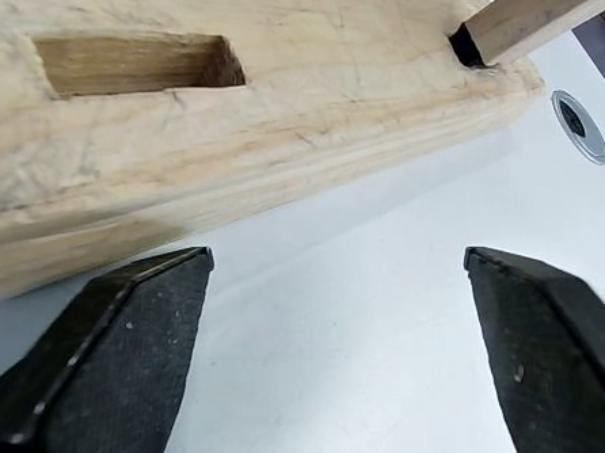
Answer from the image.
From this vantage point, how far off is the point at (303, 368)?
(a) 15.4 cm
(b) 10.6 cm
b
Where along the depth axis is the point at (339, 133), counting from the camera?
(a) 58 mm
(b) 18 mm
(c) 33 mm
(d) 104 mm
d
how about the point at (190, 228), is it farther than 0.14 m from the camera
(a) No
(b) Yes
a
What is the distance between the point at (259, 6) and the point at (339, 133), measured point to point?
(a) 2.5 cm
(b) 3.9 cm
b
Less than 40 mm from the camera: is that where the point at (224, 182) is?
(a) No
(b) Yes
a
